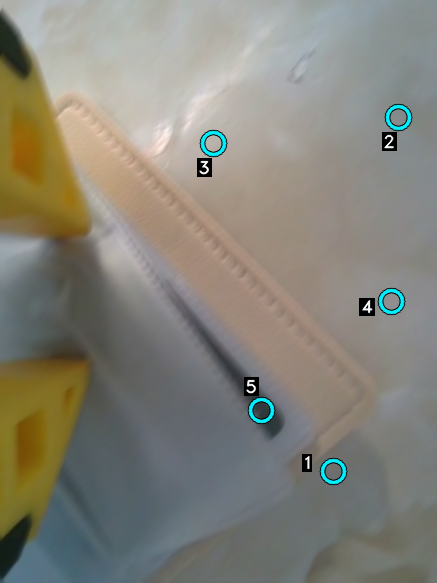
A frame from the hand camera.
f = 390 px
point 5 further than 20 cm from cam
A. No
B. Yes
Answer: A
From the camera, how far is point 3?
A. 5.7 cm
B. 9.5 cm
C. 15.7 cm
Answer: B
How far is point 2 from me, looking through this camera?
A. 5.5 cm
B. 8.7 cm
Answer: B
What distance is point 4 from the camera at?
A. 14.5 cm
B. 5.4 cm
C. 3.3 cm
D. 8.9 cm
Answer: D
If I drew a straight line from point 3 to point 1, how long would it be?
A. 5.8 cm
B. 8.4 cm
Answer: B
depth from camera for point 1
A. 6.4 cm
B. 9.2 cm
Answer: B
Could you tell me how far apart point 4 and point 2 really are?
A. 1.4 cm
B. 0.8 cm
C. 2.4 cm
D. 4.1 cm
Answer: D
